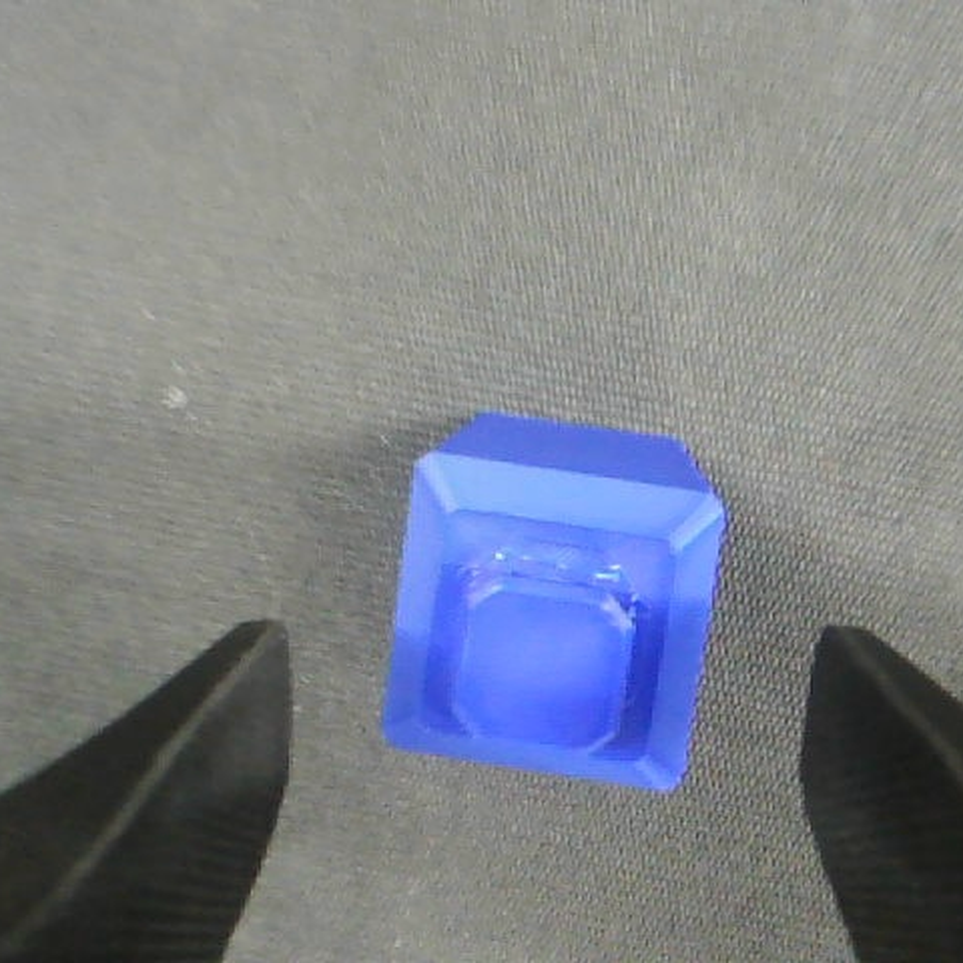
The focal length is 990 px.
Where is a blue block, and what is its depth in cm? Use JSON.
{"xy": [562, 542], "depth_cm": 13.8}
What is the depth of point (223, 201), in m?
0.209
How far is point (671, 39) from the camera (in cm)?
20.2
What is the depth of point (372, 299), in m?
0.209
